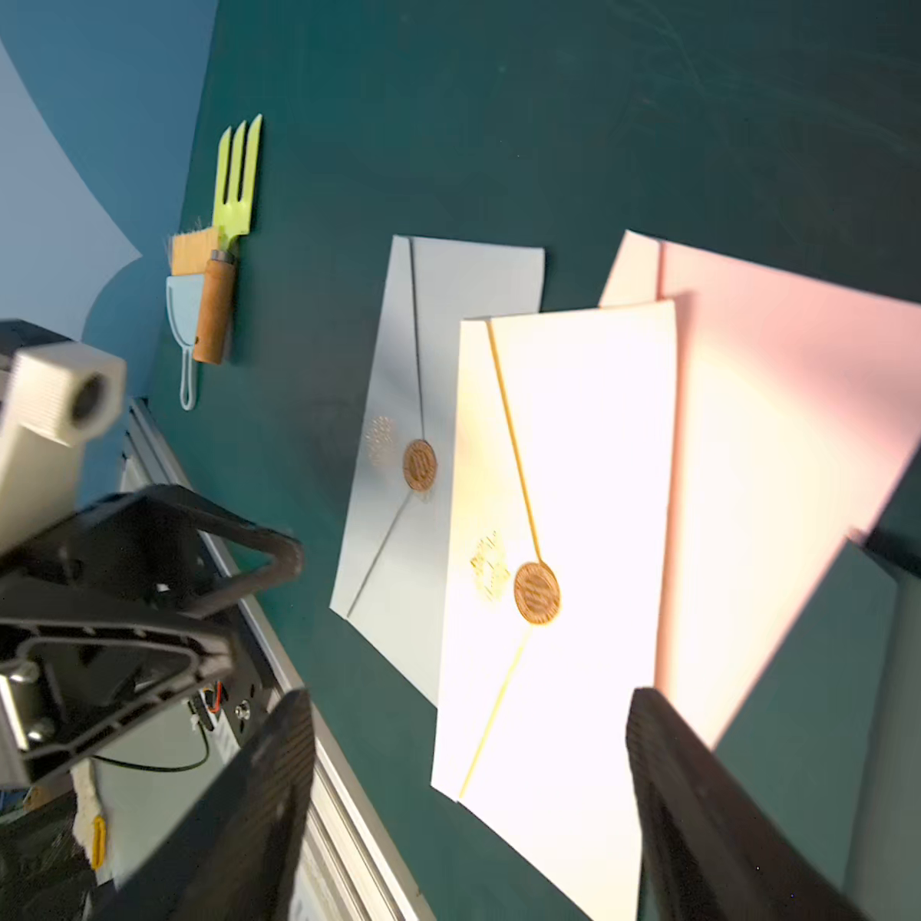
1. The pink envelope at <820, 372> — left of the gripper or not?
nope
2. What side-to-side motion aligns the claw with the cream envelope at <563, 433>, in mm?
43 mm to the right
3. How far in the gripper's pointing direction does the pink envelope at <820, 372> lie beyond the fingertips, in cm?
8.9 cm
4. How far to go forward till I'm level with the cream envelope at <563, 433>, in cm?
13.5 cm
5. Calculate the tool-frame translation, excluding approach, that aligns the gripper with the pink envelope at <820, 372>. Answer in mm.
110 mm to the right; 32 mm up
